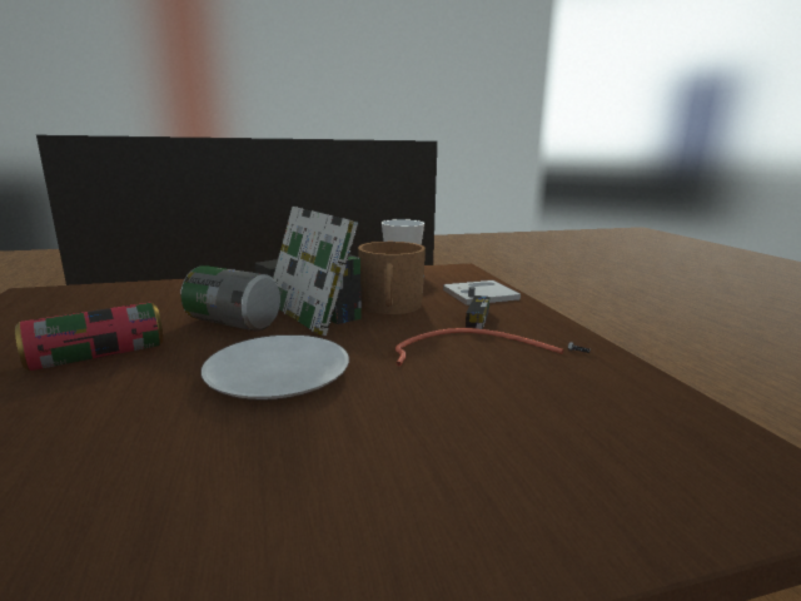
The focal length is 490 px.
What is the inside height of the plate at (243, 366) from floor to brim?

around 1.1 cm

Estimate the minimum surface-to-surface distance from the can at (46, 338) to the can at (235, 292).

around 4.4 cm

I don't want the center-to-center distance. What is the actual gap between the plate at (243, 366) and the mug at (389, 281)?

around 12.3 cm

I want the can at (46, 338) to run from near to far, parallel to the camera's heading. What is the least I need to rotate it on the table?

around 55 degrees

